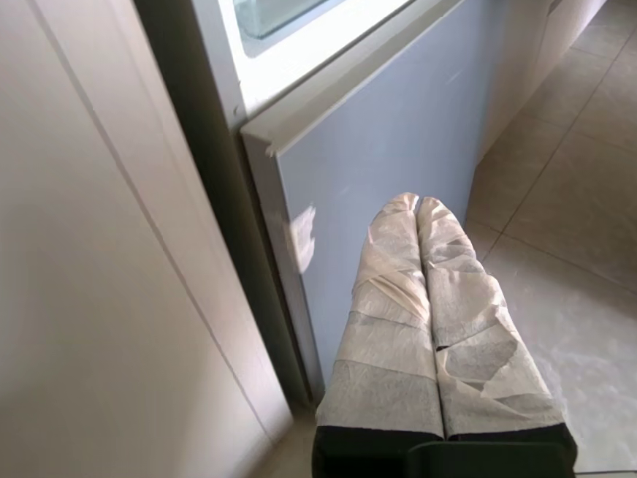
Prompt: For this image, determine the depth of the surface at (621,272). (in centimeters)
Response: 120.6 centimeters

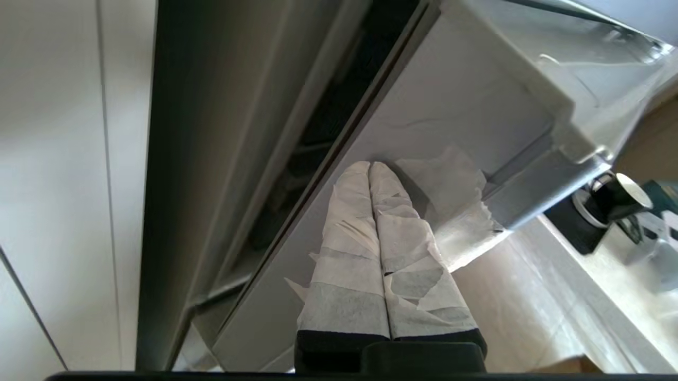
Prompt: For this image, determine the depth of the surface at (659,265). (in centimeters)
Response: 71.6 centimeters

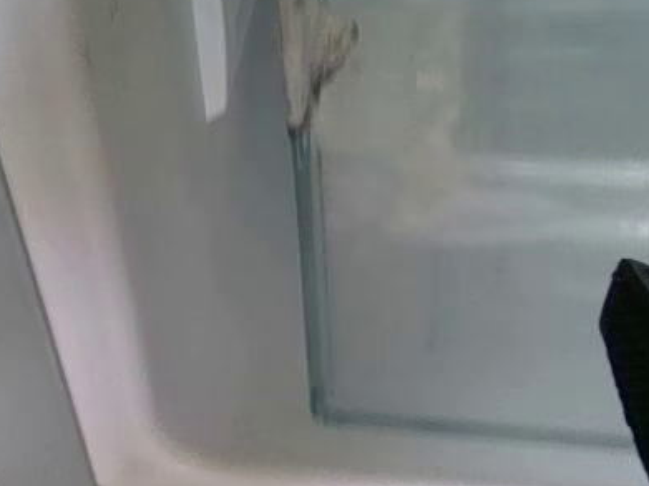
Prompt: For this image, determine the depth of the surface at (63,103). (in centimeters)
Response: 19.6 centimeters

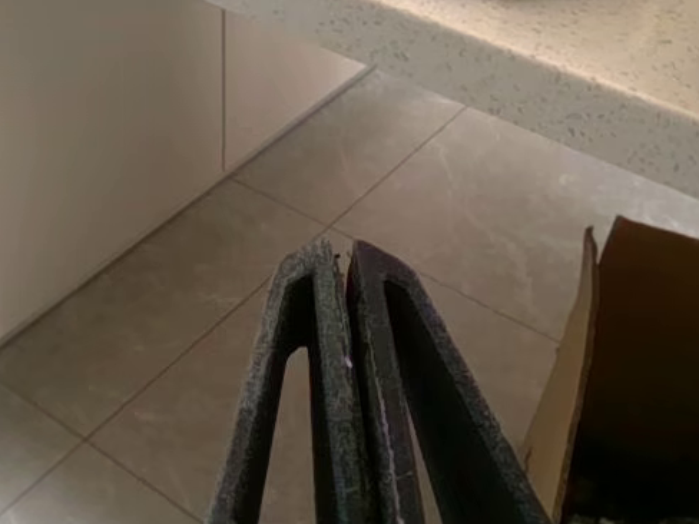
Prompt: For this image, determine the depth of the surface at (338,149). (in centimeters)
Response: 177.2 centimeters

